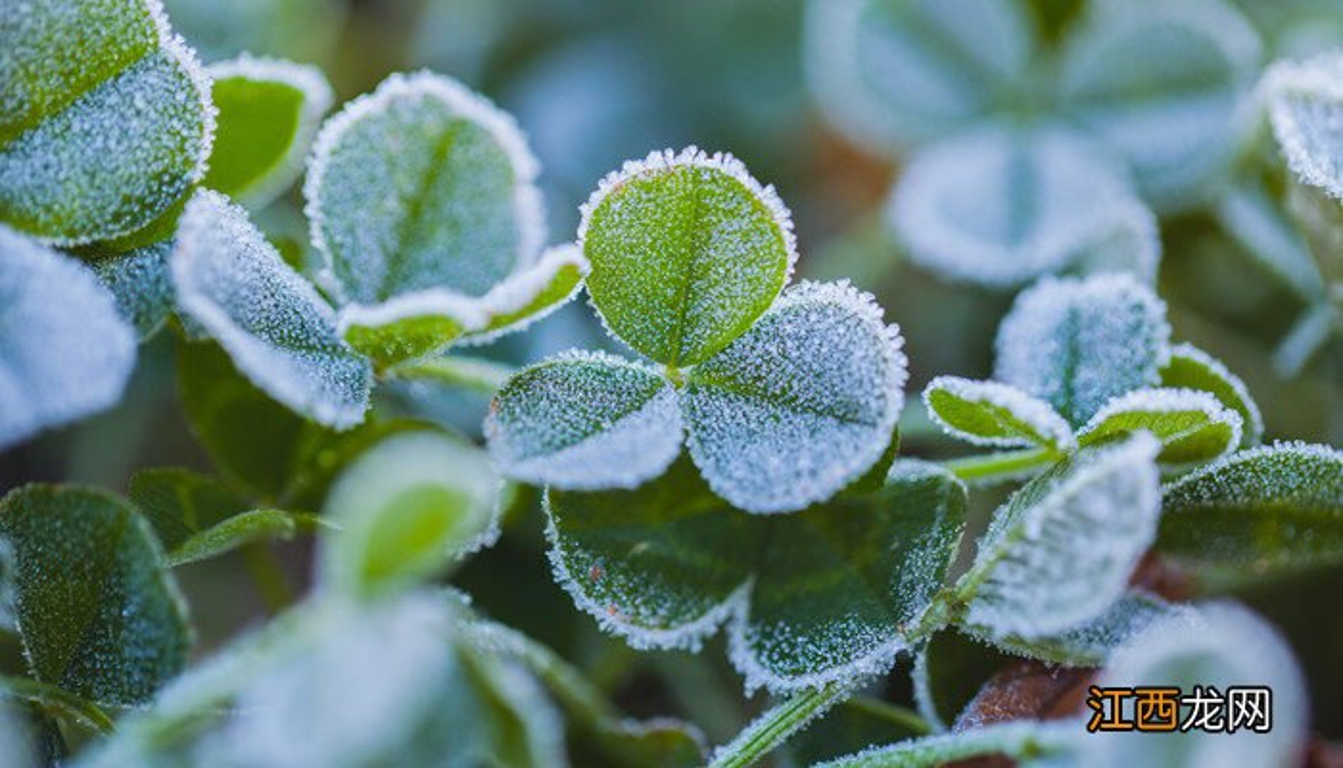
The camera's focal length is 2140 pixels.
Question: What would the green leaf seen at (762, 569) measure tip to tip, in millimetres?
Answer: around 21 millimetres

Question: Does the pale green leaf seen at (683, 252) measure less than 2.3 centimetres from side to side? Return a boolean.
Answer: true

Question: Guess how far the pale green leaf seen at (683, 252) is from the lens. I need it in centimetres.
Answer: around 11.4 centimetres

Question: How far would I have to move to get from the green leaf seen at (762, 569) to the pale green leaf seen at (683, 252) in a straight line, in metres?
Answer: around 0.019 metres

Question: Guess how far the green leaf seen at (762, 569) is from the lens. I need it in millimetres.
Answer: around 120 millimetres

